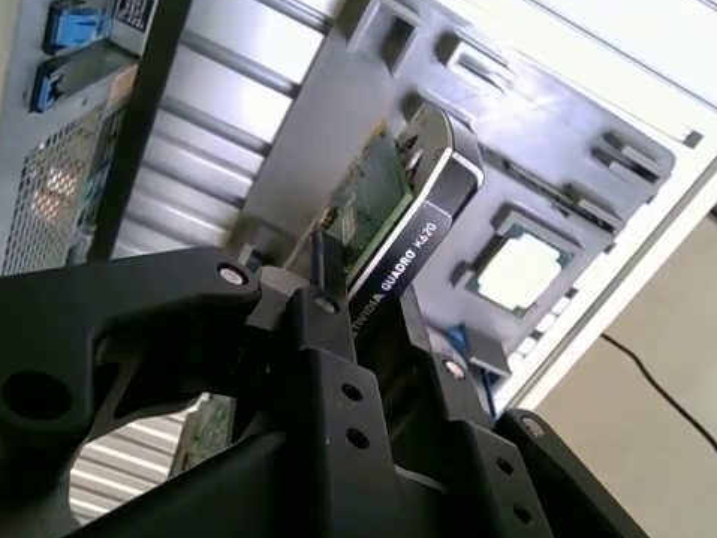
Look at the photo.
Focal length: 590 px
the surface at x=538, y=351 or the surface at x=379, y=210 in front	surface at x=379, y=210
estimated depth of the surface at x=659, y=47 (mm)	339
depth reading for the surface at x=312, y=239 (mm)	150
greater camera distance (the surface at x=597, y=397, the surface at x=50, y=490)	surface at x=597, y=397
